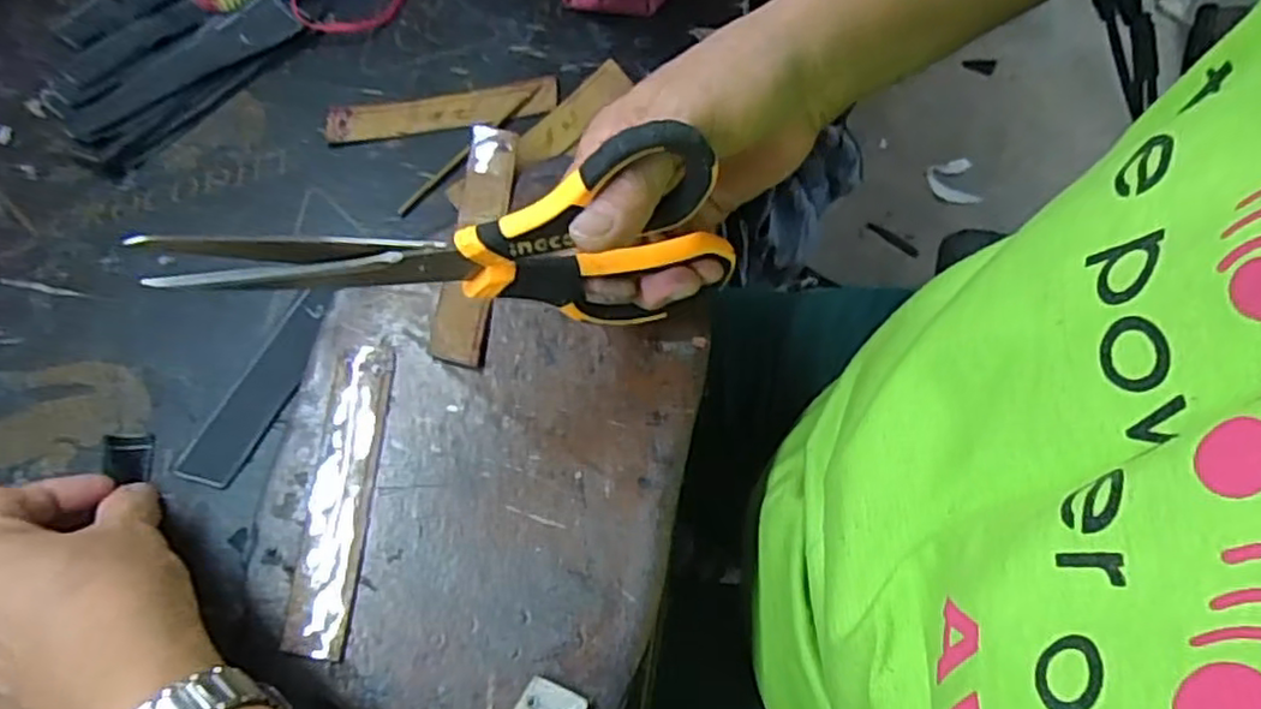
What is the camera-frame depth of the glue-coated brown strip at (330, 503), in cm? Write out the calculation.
Edges: (366, 344), (311, 662)
True size parallel to the image plane: about 13.6 cm
Apparent size = sqrt((366 - 311)^2 + (662 - 344)^2) = 323 px
Focal length: about 760 px
Depth = focal length * true size / apparent size = 760 * 13.6 / 323 = 32.0 cm
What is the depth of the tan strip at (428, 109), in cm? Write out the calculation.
Edges: (323, 132), (557, 96)
True size parallel to the image plane: about 12.9 cm
Apparent size = sqrt((557 - 323)^2 + (132 - 96)^2) = 237 px
Depth = focal length * true size / apparent size = 760 * 12.9 / 237 = 41.4 cm
